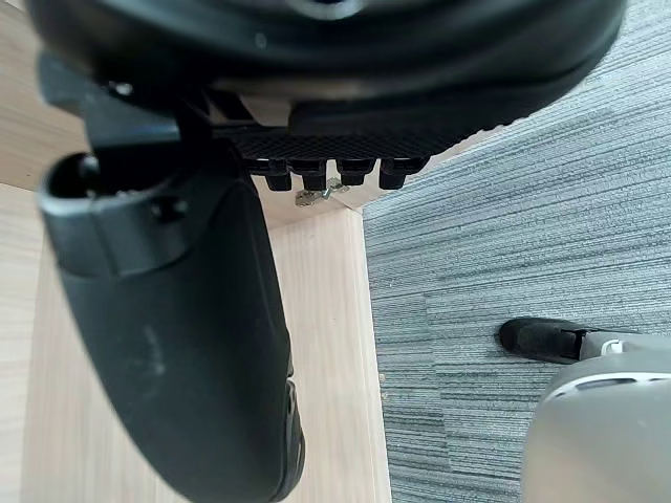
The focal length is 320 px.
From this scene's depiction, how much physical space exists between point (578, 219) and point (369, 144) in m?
0.587

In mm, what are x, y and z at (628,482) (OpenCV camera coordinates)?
(104, 82, 110)

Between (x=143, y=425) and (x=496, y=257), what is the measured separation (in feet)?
1.997

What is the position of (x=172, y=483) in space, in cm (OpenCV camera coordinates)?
(-3.6, 4.9, 6.8)

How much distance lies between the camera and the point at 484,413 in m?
0.548

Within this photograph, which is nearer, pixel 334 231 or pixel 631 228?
pixel 631 228

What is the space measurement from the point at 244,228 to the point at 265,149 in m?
0.029

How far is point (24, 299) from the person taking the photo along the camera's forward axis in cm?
45.3

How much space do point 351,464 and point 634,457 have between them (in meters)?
0.580

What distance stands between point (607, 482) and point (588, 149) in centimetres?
58.7

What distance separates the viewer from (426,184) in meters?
0.663

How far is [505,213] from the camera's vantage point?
578 millimetres

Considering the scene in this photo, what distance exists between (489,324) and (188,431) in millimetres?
591

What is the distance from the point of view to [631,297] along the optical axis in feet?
1.549

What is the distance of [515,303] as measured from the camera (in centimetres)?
54.9

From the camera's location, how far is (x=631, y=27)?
1.704 ft

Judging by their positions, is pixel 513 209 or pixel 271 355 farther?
pixel 513 209

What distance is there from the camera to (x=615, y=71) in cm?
52.4

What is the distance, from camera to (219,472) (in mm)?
69

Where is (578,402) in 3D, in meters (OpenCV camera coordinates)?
(0.106, 0.065, 0.140)

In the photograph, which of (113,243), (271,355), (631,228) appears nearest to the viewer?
(113,243)

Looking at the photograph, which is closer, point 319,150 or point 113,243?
point 113,243

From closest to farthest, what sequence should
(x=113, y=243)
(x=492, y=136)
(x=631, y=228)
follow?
(x=113, y=243), (x=631, y=228), (x=492, y=136)
